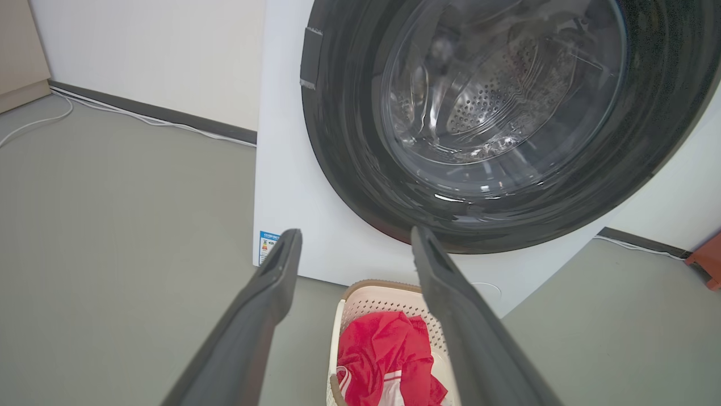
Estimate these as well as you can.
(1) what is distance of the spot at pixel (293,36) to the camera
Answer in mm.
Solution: 321
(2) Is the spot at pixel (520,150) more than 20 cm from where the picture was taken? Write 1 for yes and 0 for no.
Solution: 1
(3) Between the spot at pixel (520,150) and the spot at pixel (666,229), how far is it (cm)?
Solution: 109.7
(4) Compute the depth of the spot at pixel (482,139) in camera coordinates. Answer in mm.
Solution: 434
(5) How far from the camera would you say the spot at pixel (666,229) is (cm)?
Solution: 101.7
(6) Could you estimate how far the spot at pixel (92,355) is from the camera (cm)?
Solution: 43.4
